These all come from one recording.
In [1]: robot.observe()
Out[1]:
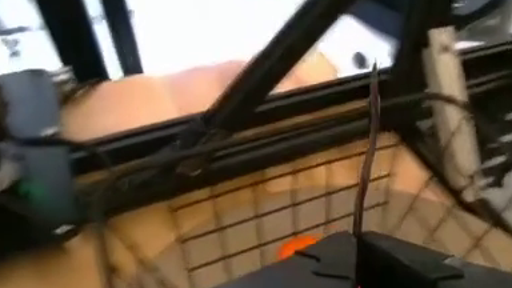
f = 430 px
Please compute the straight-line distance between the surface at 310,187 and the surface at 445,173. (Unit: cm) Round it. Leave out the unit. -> 13
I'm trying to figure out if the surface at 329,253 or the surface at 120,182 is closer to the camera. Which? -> surface at 329,253
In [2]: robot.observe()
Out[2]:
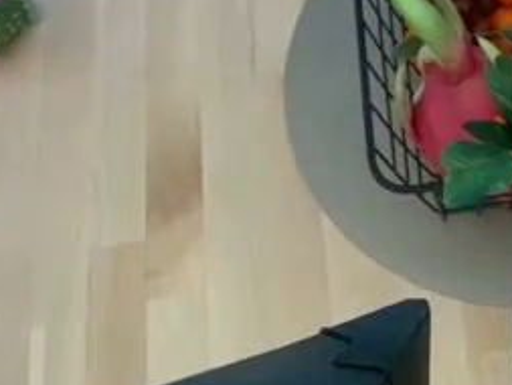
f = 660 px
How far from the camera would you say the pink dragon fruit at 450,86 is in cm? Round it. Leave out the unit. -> 40
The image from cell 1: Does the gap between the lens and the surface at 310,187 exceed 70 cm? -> Nope.
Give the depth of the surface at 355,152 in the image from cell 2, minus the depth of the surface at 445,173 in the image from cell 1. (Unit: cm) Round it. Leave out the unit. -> 13
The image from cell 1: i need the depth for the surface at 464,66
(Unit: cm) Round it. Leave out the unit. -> 49
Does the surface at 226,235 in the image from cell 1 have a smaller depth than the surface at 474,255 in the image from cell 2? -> Yep.
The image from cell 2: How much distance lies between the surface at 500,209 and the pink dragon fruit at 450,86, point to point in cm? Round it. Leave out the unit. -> 11
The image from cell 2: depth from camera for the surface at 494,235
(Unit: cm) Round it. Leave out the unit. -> 45
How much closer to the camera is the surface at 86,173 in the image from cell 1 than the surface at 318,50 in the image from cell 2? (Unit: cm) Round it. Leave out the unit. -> 18
